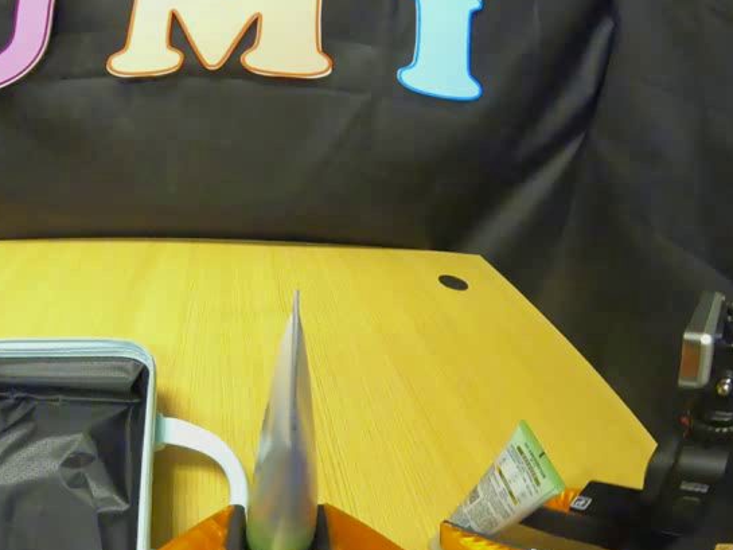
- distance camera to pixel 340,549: 95mm.
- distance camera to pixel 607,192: 767mm.
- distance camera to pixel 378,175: 740mm.
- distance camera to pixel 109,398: 306mm.
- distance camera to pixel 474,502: 242mm.
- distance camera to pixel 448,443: 371mm.
